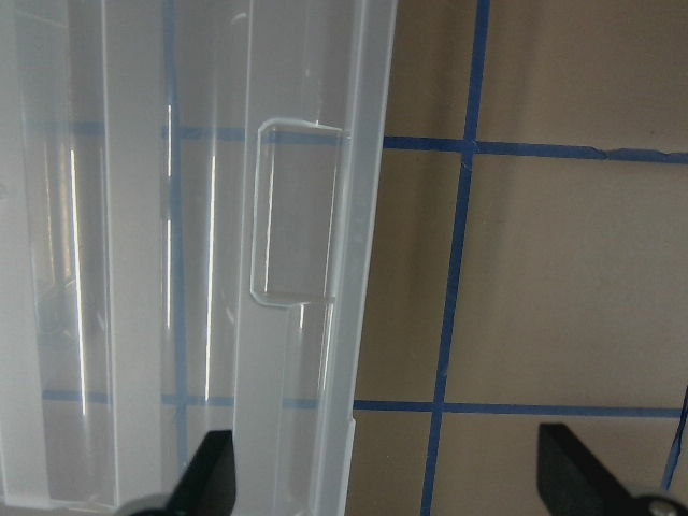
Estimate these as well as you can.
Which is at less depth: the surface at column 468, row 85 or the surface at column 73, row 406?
surface at column 468, row 85
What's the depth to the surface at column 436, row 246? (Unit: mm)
425
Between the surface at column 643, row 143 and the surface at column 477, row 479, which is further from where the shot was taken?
surface at column 477, row 479
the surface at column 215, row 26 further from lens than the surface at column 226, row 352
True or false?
false
